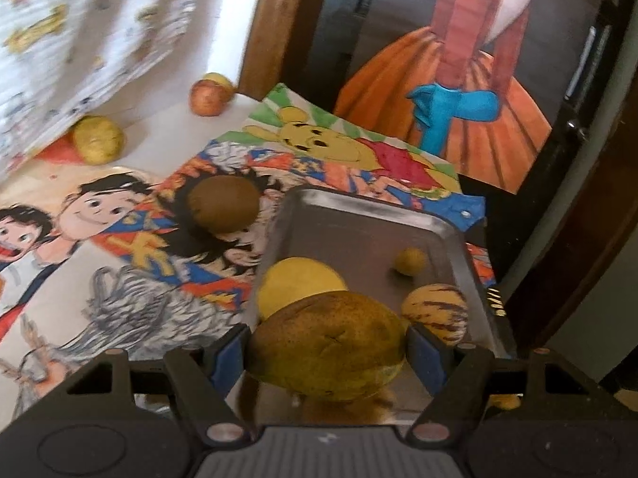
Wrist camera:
### To carry something from the brownish fruit seen at <224, 204> over to the yellow-green fruit seen at <337, 345>, which direction in the camera image does the arm travel, right or left?
(A) right
(B) left
(A)

### The arm must reach the yellow-green fruit seen at <337, 345>, starting from the brownish fruit seen at <224, 204>; which direction across the image is that, left or right?
(A) left
(B) right
(B)

### Which would a tape measure from the camera show a smaller reading for, the yellow-green fruit seen at <337, 345> or the brownish fruit seen at <224, 204>?
(A) the yellow-green fruit
(B) the brownish fruit
(A)

